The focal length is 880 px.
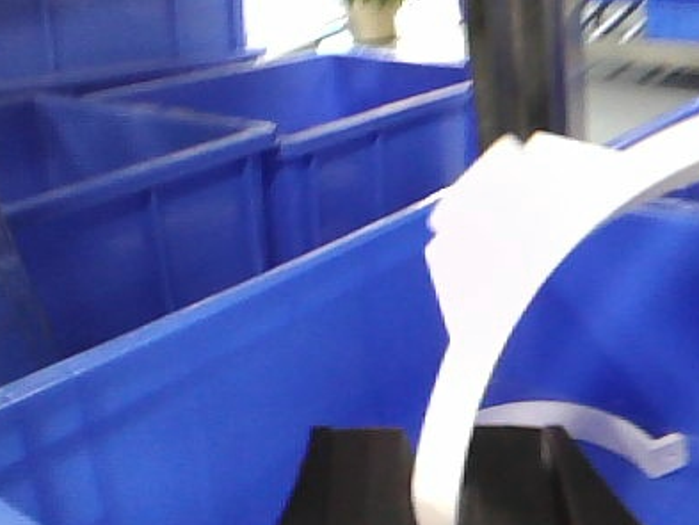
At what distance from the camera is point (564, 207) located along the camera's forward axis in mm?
124

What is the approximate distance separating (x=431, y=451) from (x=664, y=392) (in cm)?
53.8

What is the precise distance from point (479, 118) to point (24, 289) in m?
0.59

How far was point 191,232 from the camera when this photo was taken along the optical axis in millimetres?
753

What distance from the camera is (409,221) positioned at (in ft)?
1.96

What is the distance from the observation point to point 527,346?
0.67 meters

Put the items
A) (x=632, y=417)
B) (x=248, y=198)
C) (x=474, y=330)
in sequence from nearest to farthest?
(x=474, y=330), (x=632, y=417), (x=248, y=198)

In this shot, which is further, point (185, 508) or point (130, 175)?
point (130, 175)

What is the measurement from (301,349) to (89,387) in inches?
5.52

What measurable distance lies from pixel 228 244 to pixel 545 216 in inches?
26.59

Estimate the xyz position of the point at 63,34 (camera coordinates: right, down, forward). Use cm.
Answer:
(-36.1, -29.0, 116.8)

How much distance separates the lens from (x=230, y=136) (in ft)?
2.50

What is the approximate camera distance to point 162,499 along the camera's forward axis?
474mm

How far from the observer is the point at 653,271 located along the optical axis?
575 millimetres

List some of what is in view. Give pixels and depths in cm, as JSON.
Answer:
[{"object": "pipe", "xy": [580, 193], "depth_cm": 12.4}, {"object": "open blue bin", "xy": [134, 372], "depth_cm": 44.5}]

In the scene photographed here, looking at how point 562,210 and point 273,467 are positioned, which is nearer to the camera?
point 562,210

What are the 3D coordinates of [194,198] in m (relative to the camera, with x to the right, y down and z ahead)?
(-0.127, -0.053, 0.748)

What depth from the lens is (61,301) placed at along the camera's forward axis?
67.5cm
